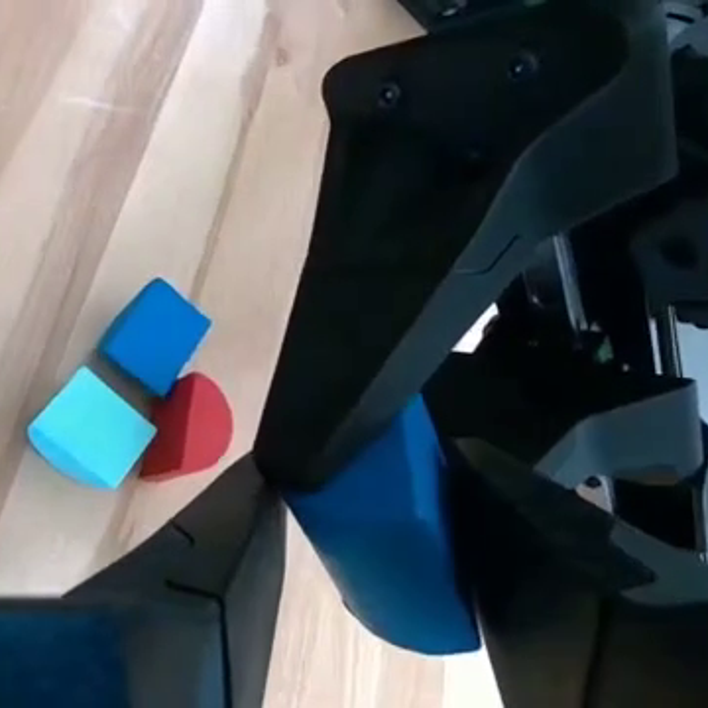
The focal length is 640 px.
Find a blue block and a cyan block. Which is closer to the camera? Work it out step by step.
Blue block: pixel (154, 333), depth ≈ 24.6 cm
Cyan block: pixel (91, 427), depth ≈ 22.2 cm
Comparison: 22.2 < 24.6
Closer: cyan block
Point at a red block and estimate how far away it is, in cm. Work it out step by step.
Location: (189, 427)
Opposite edges: (179, 475), (204, 374)
Size in pixels = √((204 − 179)² + (475 − 374)²) = 104 px
True size ≈ 3.9 cm
Depth = focal length × true size ÷ size in pixels = 640 × 3.9 ÷ 104 = 24.0 cm
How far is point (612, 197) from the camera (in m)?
0.098
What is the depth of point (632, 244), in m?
0.132
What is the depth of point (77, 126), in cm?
27.3
